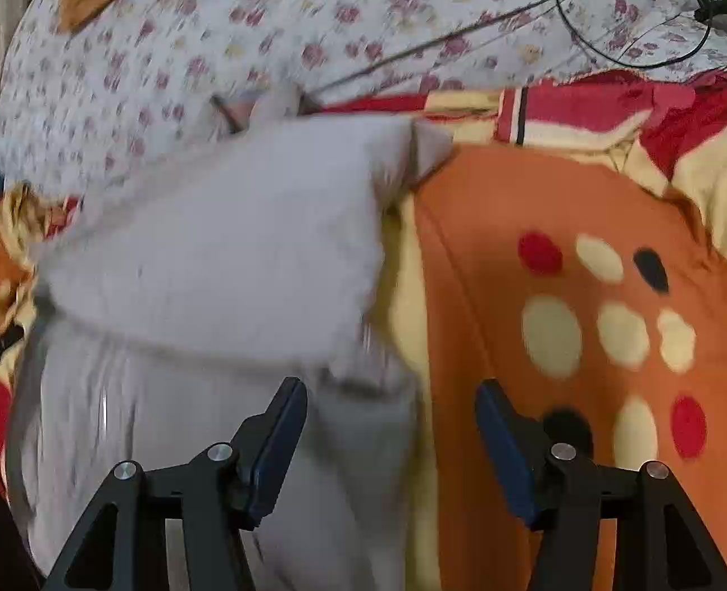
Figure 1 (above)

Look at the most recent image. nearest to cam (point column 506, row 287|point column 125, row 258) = Point column 506, row 287
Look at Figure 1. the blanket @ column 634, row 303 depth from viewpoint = 145 mm
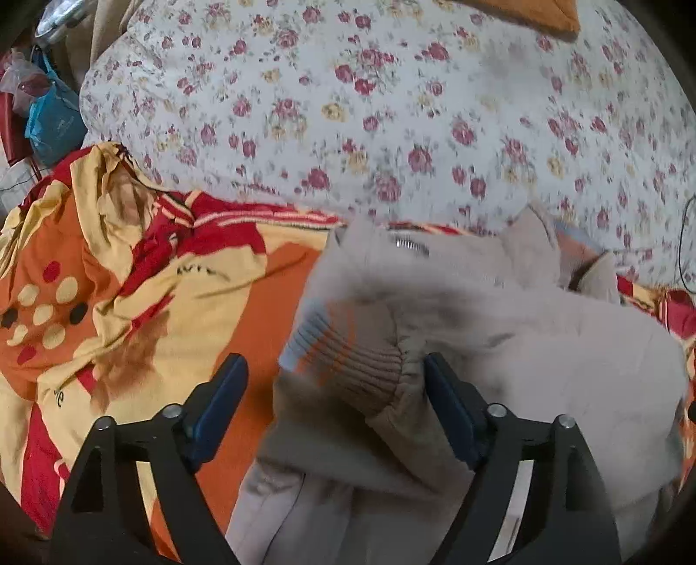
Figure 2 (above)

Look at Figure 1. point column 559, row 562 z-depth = 40 mm
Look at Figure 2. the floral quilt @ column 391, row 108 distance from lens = 237 mm
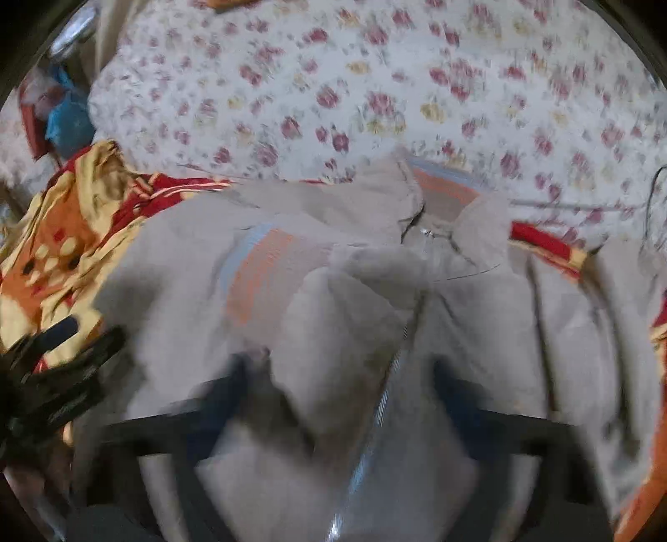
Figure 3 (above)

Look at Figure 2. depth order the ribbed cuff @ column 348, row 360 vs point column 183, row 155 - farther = Point column 183, row 155
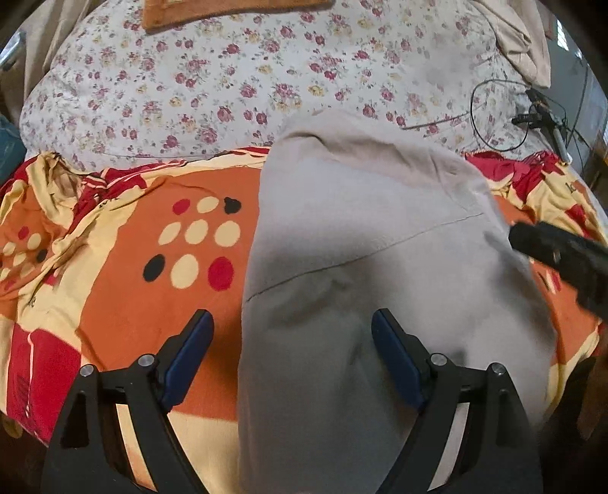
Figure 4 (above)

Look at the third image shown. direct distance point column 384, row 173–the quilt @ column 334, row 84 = 132 mm
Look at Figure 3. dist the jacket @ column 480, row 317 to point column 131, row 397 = 261 mm
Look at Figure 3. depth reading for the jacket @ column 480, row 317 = 169 mm
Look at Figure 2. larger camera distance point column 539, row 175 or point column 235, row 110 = Point column 235, row 110
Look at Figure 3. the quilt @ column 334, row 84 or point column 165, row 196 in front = The quilt @ column 334, row 84
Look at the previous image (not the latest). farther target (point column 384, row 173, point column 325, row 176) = Point column 325, row 176
